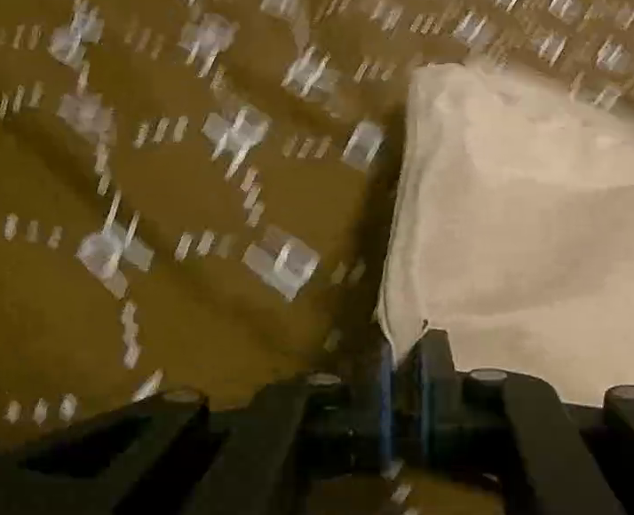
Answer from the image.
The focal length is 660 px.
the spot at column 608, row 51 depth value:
0.495 m
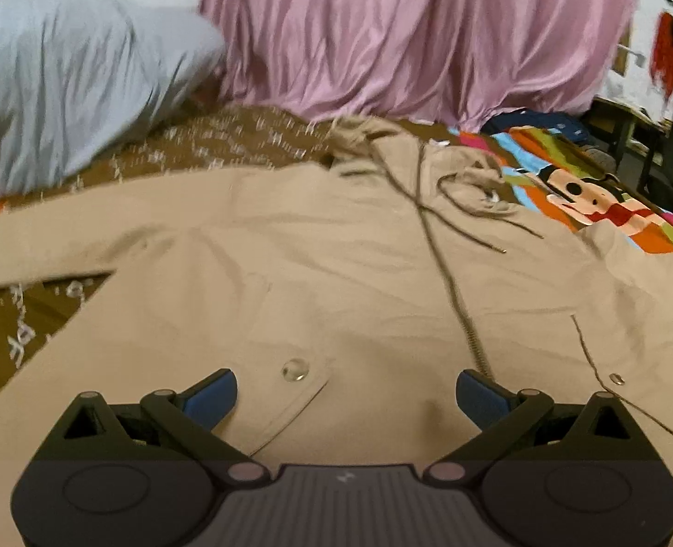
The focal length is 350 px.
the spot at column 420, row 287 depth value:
0.271 m
